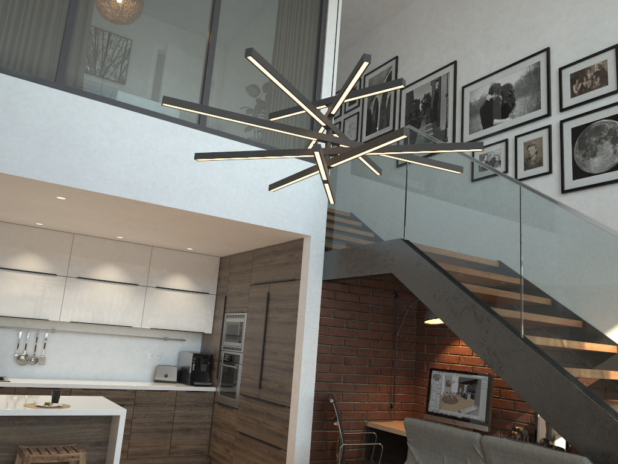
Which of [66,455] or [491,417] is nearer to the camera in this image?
[66,455]

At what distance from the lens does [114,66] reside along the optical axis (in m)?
4.24

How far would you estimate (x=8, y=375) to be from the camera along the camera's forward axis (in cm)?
558

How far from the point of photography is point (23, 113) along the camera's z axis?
3788 millimetres

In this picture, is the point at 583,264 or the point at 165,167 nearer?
the point at 583,264

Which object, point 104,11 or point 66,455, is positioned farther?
point 104,11

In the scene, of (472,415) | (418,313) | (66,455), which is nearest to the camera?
(66,455)

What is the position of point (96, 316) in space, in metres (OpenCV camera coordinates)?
(-2.31, 0.92, 5.83)

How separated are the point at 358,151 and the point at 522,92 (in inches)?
147

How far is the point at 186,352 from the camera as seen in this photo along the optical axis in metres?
6.37

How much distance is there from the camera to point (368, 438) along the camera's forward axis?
16.4 feet

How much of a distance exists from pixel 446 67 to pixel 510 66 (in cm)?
88

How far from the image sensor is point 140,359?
20.7 ft

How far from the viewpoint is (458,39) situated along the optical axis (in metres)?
5.74

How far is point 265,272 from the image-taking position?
18.5 ft

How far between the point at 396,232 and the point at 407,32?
334cm

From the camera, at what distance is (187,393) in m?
5.98

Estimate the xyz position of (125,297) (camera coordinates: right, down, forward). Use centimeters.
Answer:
(-206, 74, 602)

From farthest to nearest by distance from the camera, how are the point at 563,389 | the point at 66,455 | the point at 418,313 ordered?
1. the point at 418,313
2. the point at 66,455
3. the point at 563,389

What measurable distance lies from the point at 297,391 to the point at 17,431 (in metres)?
2.17

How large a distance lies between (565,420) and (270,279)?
324 centimetres

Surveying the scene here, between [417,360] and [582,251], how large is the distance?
280 centimetres

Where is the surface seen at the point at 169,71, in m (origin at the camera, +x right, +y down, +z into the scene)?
(-1.17, -1.34, 4.48)
